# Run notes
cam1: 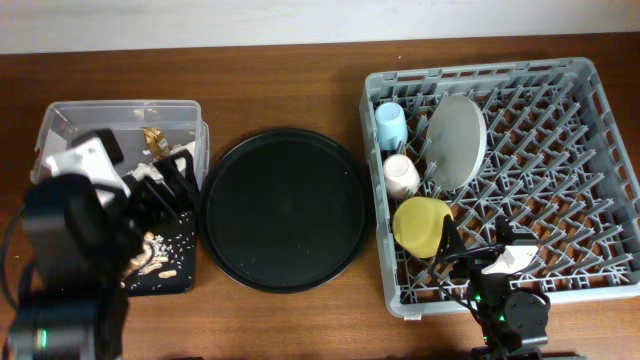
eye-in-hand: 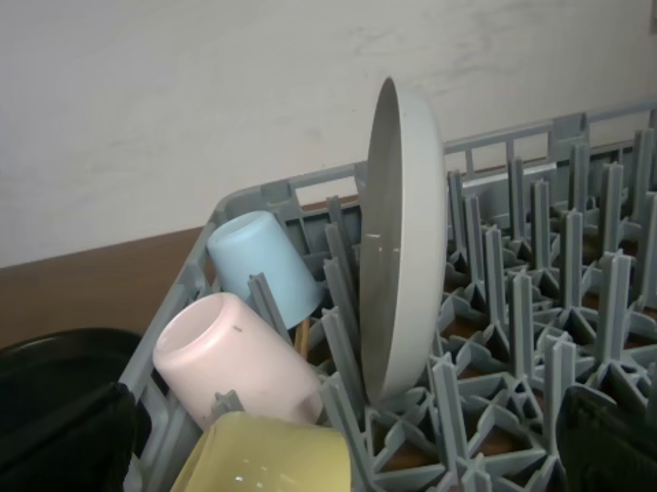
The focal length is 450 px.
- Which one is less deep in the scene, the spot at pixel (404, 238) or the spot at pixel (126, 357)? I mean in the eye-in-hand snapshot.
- The spot at pixel (404, 238).
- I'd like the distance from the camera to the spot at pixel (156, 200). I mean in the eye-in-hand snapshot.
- 25.7 inches.
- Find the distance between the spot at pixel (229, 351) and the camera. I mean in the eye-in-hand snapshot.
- 9.1 inches.
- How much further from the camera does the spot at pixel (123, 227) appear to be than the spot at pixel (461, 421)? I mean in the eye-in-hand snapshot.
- 18.0 inches.
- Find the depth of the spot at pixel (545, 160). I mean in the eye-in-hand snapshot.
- 16.6 inches.
